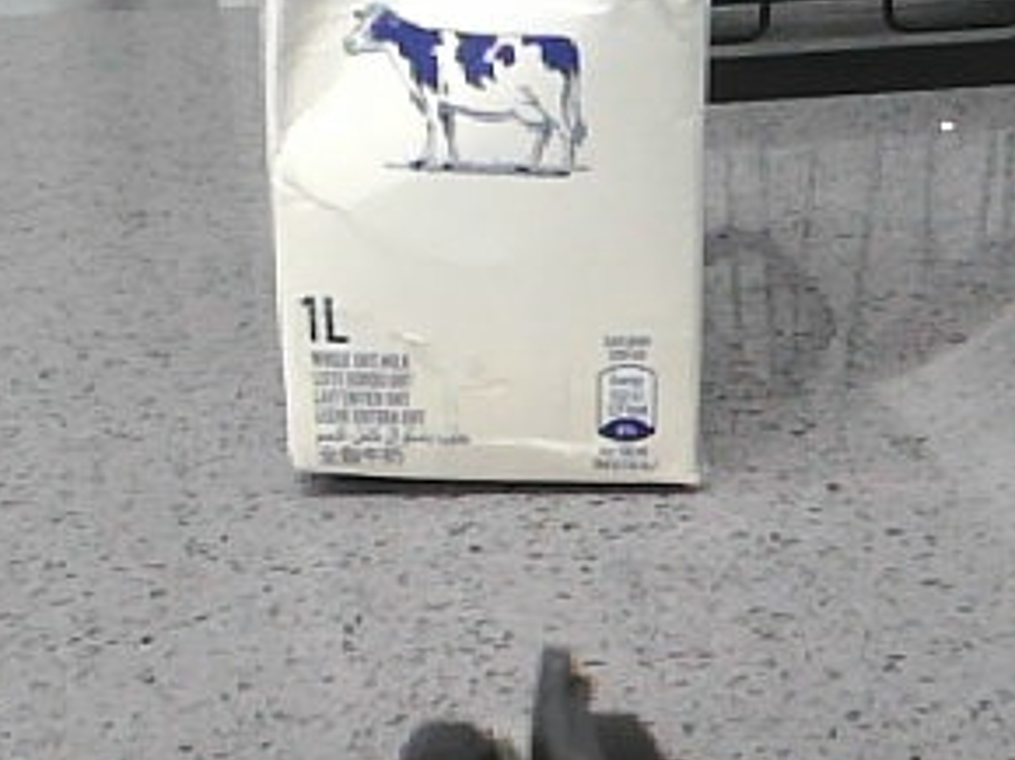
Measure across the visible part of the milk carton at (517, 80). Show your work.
True size ~ 7.1 cm
Endpoints: (267, 80), (701, 80)
Size in pixels = 701 - 267 = 434 px
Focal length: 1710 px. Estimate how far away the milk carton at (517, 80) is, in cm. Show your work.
Depth = focal length * true size / size in pixels = 1710 * 7.1 / 434 = 28.0 cm
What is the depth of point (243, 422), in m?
0.346
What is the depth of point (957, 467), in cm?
31.5
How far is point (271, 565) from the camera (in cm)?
29.4
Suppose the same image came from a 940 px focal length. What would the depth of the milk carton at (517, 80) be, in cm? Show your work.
Depth = focal length * true size / size in pixels = 940 * 7.1 / 434 = 15.4 cm
